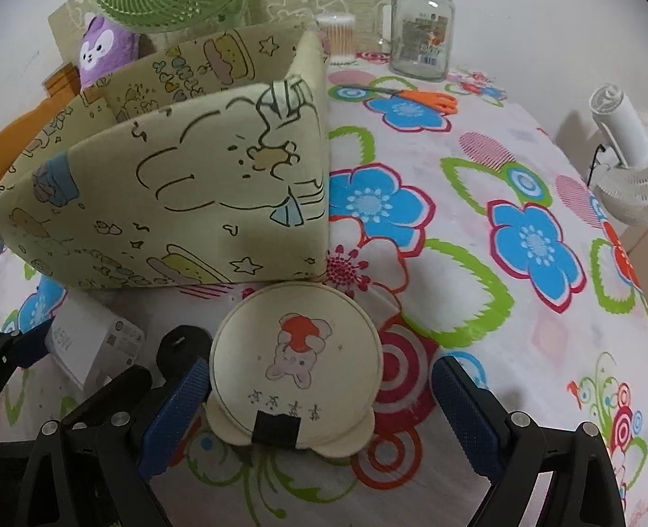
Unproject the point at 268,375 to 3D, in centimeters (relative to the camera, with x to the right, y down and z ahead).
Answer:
(-2.3, 4.5, 10.8)

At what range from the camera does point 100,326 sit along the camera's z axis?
10.6cm

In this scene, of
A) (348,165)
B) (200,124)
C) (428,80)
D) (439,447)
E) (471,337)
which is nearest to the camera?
(200,124)

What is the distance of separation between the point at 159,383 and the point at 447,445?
136 mm

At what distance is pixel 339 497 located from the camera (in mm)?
86

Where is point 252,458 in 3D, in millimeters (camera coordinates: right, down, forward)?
(-30, 81, 96)

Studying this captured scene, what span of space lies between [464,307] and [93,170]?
0.543 feet

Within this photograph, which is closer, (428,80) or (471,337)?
(471,337)

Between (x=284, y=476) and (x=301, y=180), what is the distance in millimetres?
112

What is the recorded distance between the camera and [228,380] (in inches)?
4.20

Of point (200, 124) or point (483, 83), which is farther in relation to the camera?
point (483, 83)

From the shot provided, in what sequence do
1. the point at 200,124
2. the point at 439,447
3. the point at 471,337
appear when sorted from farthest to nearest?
the point at 471,337, the point at 439,447, the point at 200,124

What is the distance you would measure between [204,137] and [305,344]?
0.086 meters

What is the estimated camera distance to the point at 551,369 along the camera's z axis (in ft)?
0.341

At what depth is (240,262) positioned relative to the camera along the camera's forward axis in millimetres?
117

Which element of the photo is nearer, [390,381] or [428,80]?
[390,381]

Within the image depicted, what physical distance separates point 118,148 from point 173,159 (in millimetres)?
19

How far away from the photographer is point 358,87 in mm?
273

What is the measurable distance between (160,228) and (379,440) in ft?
0.395

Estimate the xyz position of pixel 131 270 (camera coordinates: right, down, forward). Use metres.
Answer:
(-0.097, 0.002, 0.121)

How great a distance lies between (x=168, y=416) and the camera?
0.071 meters

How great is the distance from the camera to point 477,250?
146mm

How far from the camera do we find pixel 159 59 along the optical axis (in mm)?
148
